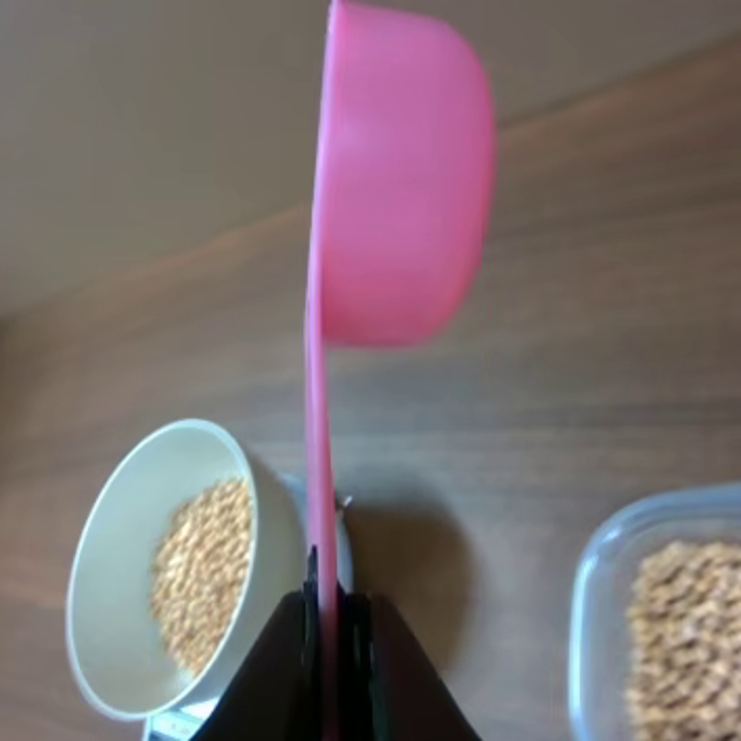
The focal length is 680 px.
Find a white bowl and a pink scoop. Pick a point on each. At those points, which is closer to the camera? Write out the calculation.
White bowl: pixel (135, 683), depth ≈ 39.6 cm
Pink scoop: pixel (405, 164), depth ≈ 10.0 cm
Depths: 10.0 < 39.6
Closer: pink scoop
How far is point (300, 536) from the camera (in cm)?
38.1
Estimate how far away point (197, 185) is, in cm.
61.6
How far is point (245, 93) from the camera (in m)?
0.501
